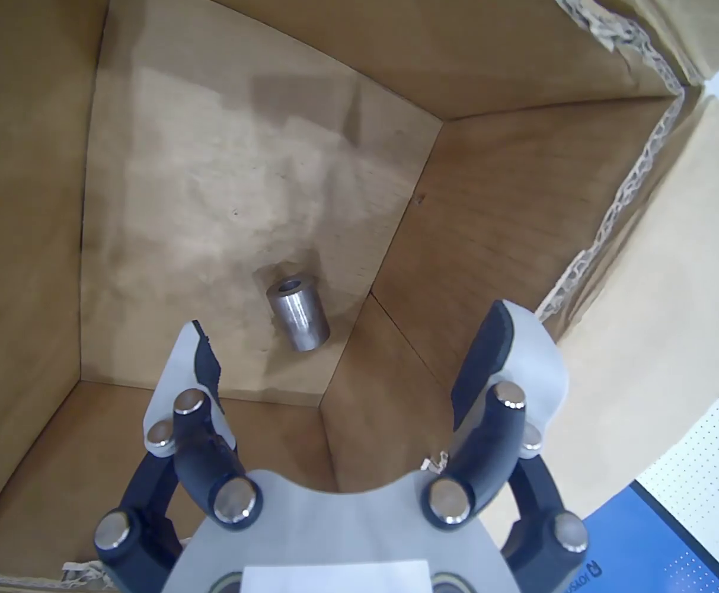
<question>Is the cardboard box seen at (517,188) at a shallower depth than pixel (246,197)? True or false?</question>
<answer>True</answer>
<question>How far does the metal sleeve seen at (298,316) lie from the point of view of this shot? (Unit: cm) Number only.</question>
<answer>21.3</answer>
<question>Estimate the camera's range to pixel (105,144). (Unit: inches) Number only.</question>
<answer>6.3</answer>
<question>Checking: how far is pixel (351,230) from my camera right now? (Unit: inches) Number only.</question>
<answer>9.0</answer>
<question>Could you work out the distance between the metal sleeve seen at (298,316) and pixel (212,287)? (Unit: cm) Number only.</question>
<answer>7.1</answer>
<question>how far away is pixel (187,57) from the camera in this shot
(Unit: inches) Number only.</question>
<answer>6.0</answer>
